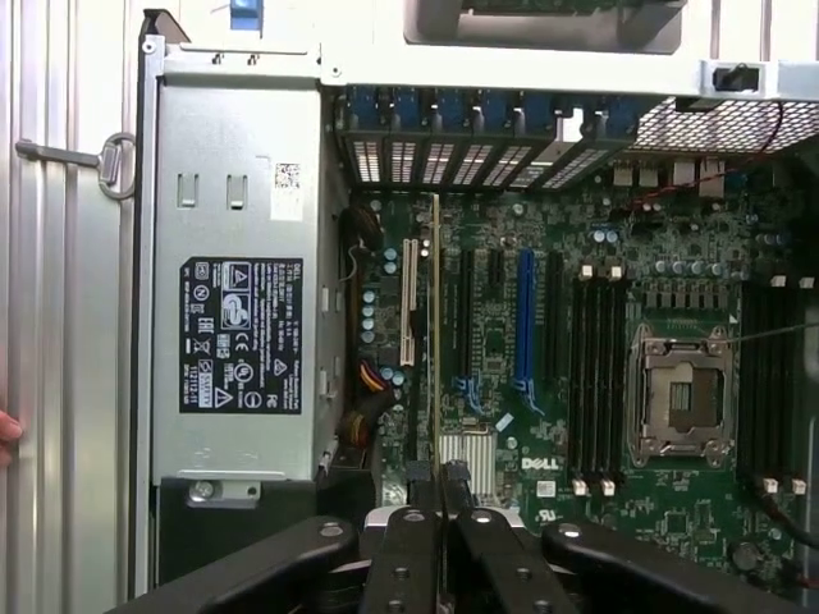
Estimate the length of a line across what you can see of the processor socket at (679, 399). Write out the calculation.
Real span ≈ 8.4 cm
Edge pixels: (679, 339), (679, 456)
Span in pixels = 456 - 339 = 117 px
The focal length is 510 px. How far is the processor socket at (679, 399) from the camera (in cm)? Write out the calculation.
Depth = focal length * real span / span in pixels = 510 * 8.4 / 117 = 36.6 cm
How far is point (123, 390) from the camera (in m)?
0.366
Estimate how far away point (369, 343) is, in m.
0.356
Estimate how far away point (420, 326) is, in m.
0.337
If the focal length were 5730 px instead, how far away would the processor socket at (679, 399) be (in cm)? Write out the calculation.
Depth = focal length * real span / span in pixels = 5730 * 8.4 / 117 = 411.4 cm
